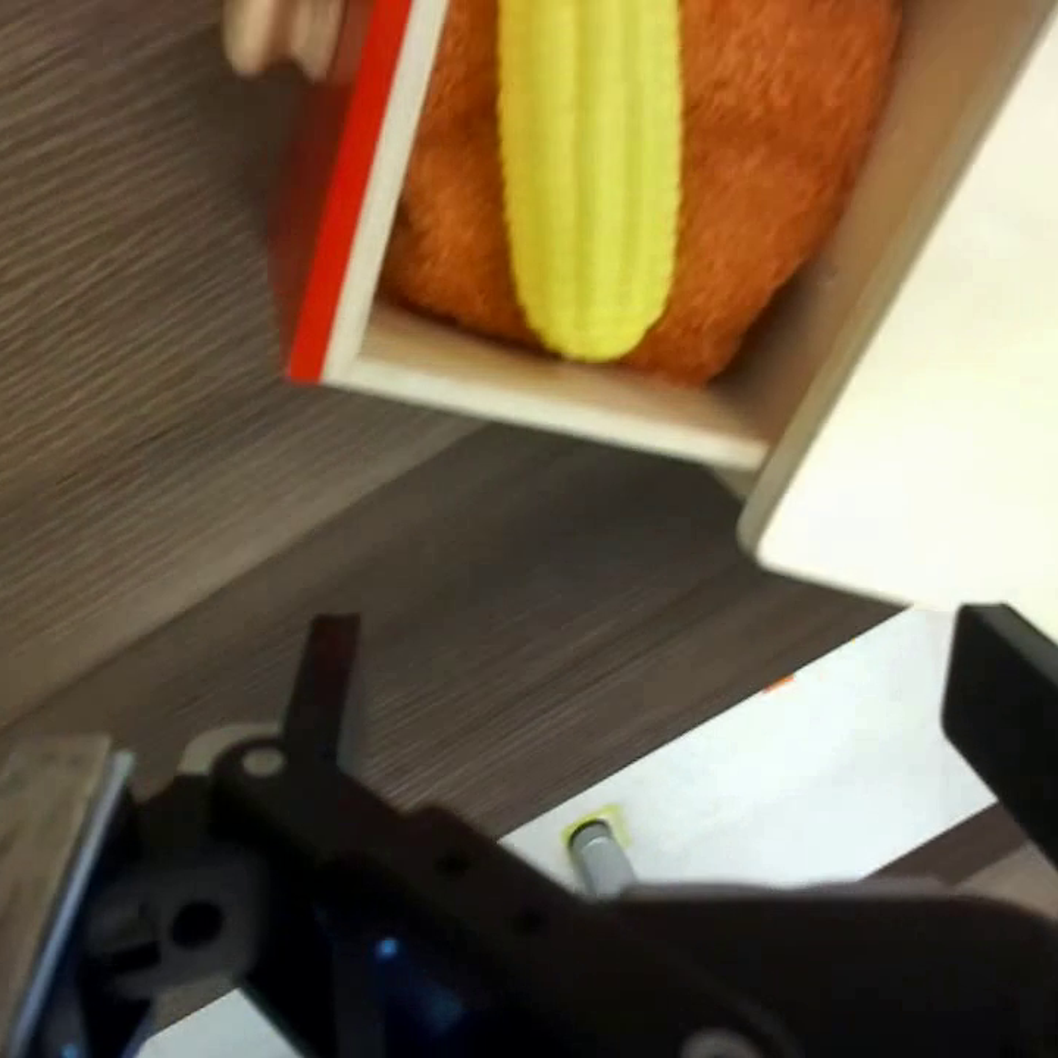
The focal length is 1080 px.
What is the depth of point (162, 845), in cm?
10.8
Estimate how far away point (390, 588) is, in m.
0.364
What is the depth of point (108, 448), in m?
0.314
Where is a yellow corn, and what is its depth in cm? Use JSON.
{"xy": [587, 49], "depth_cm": 21.5}
